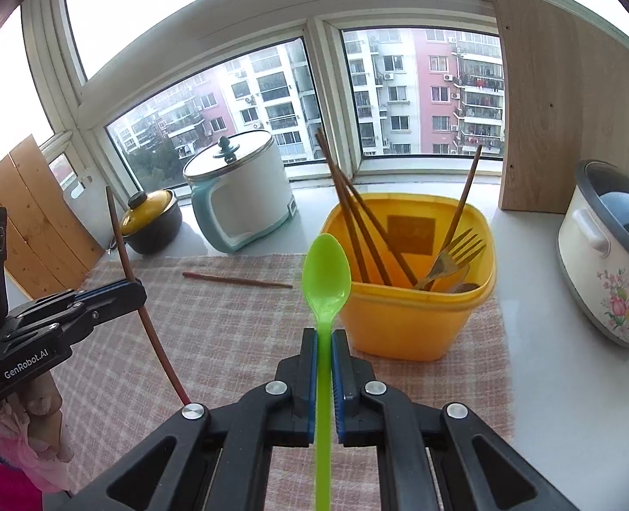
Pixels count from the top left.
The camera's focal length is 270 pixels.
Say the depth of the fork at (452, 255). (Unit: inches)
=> It's 8.6 inches away.
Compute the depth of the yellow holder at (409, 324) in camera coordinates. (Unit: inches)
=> I'd estimate 7.5 inches.
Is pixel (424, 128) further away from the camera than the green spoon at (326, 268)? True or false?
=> true
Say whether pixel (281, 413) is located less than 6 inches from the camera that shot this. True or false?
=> true
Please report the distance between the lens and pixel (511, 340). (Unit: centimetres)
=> Pixel (511, 340) sits about 23.7 centimetres away.
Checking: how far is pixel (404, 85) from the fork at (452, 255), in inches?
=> I get 15.2 inches.
